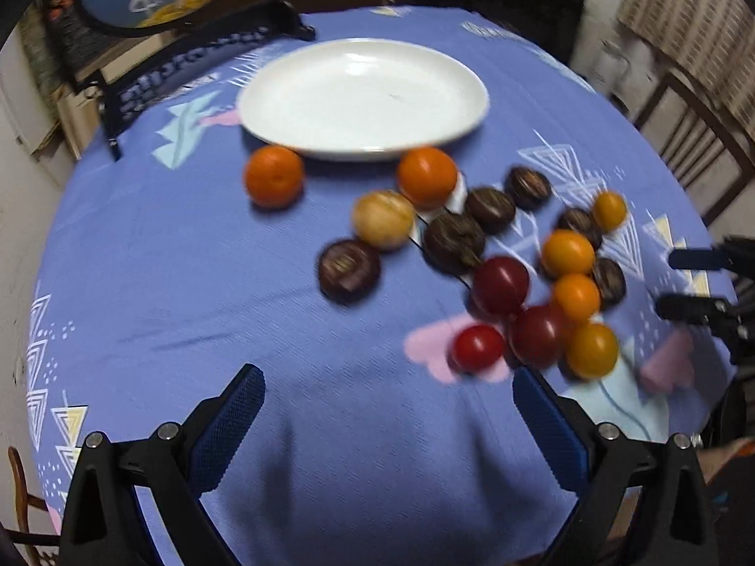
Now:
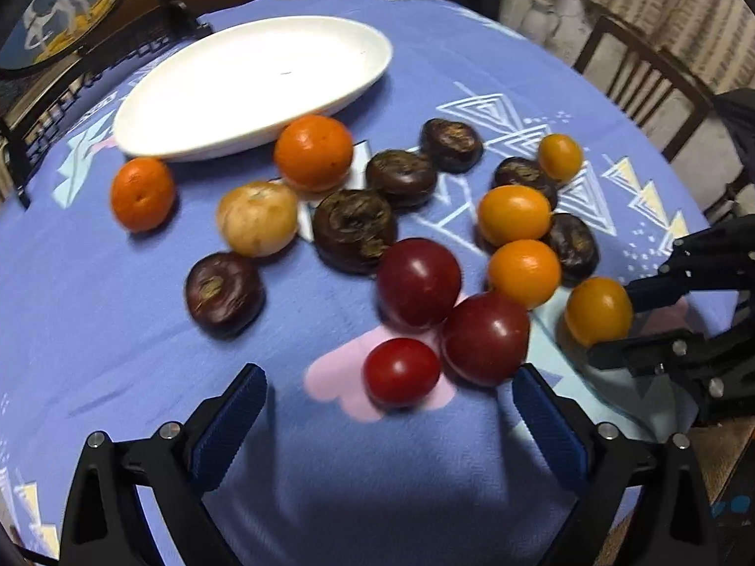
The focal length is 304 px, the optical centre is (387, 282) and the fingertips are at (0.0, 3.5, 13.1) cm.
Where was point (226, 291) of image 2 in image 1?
[355, 269]
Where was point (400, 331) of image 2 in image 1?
[483, 320]
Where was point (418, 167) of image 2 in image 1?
[504, 204]
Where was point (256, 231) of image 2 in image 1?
[388, 229]
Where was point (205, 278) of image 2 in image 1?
[340, 256]
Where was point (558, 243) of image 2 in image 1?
[596, 279]
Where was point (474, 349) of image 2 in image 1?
[532, 342]
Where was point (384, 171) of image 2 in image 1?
[481, 203]
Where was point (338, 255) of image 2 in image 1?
[441, 258]
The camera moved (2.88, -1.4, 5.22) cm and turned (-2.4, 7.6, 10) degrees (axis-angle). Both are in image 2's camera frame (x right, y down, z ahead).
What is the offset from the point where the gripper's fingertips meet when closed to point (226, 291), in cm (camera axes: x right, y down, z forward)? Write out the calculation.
Same point in image 1: (355, 269)
Lens distortion: too large to triangulate
Depth ~ 12.3 cm
Right of the camera ~ -7.2 cm
Down from the camera ~ 0.4 cm
From the fingertips = (right, down, depth) - fingertips = (-7.2, 0.4, 12.3) - (0.0, 3.5, 13.1) = (-7.2, -3.1, -0.8) cm
Would closing now pinch that exact spot? no
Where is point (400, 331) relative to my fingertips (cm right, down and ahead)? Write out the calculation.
Same point in image 1: (483, 320)
Lens distortion: small
Corrected for the turn = (483, 320) rotated by (2.4, -7.6, -10) degrees = (444, 293)
Shift in x = 444 - 400 = 44 px
Pixels from centre = 444 - 387 = 57 px
Depth = (focal length * move right - pixels from centre * move ahead) / shift = (304 * 2.88 - 57 * 5.22) / 44 = (875.52 - 297.54) / 44 = 577.98 / 44 = 13.1 cm
Right of the camera = (x - centre x) * depth / focal length = (400 - 387) * 13.1 / 304 = 0.6 cm
Down from the camera = (y - centre y) * depth / focal length = (331 - 282) * 13.1 / 304 = 2.1 cm
From the fingertips = (right, down, depth) - fingertips = (0.6, 2.1, 13.1) - (0.0, 3.5, 13.1) = (0.6, -1.4, 0.0) cm
Would closing now pinch that exact spot? maybe
